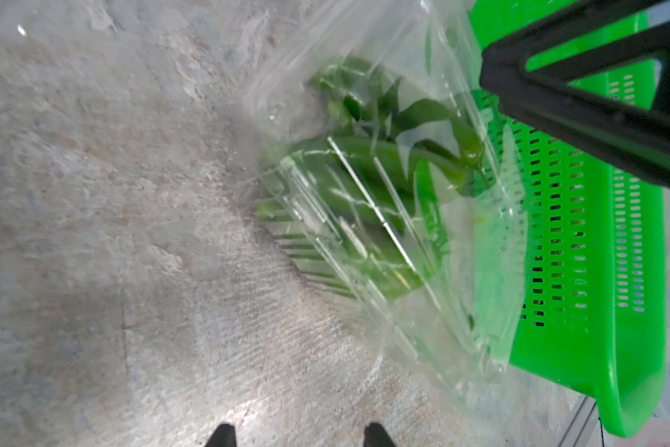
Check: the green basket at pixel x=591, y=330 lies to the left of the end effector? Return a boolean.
False
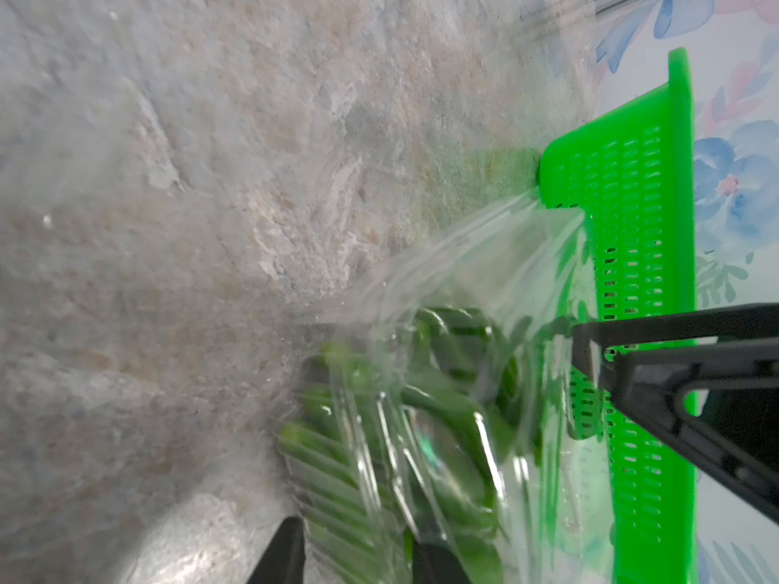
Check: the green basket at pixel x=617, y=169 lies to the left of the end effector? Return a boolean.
False
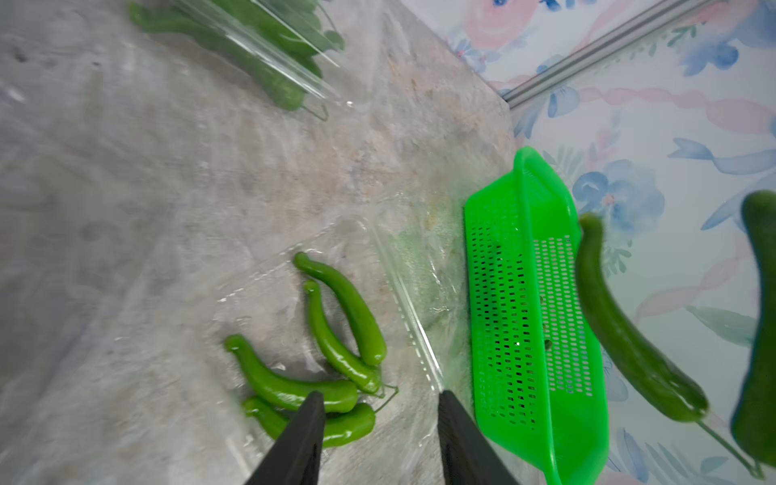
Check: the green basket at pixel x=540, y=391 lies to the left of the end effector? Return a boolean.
False
